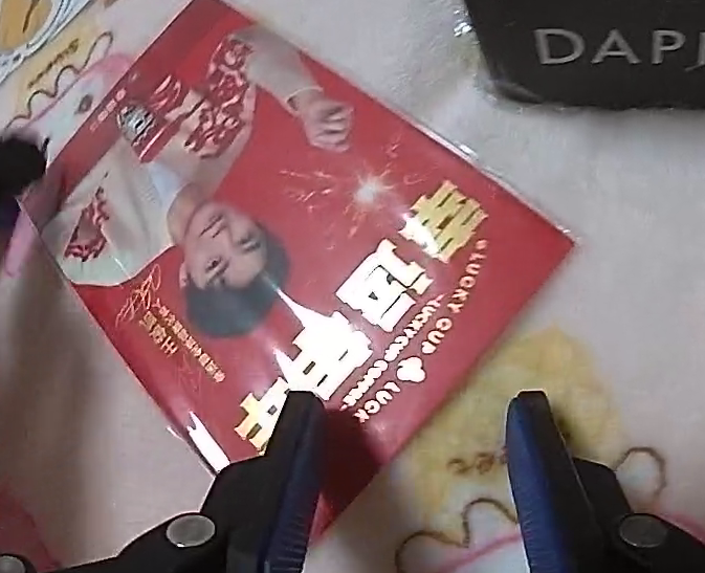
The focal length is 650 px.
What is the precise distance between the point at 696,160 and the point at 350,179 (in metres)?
0.079

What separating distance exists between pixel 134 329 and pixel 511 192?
9.9 centimetres

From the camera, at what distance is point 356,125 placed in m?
0.152

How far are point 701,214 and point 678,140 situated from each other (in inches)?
0.76

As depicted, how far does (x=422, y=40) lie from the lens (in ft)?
0.505

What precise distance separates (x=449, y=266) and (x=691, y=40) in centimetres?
7.1

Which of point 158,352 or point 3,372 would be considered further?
point 3,372

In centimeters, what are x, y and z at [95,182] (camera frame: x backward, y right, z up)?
(-17.9, -7.7, 2.9)

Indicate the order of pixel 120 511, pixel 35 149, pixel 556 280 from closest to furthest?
pixel 556 280, pixel 120 511, pixel 35 149

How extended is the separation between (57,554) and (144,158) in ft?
0.370

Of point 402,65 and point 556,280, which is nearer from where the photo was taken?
point 556,280

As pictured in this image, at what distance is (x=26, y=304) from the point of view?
0.178 metres

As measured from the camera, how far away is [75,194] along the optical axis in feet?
0.596

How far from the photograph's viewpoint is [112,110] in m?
0.186

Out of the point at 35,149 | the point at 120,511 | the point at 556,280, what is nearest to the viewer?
the point at 556,280

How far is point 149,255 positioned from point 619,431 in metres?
0.121

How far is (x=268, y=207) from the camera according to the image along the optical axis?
154 millimetres

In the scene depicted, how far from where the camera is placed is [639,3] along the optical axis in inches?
4.23

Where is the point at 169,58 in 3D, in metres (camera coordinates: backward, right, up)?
(-0.183, -0.057, 0.068)

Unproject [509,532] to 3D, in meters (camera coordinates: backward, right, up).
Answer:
(-0.113, 0.029, -0.047)

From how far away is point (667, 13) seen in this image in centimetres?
10.8

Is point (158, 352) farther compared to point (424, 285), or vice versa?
point (158, 352)

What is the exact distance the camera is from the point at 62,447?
6.28 inches
